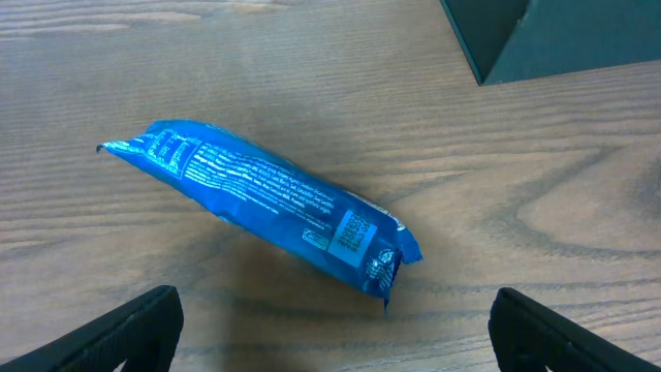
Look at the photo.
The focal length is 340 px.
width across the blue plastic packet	1.7 inches
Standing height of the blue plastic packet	1.7 inches
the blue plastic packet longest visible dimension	6.1 inches
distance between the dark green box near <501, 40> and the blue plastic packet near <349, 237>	6.8 inches
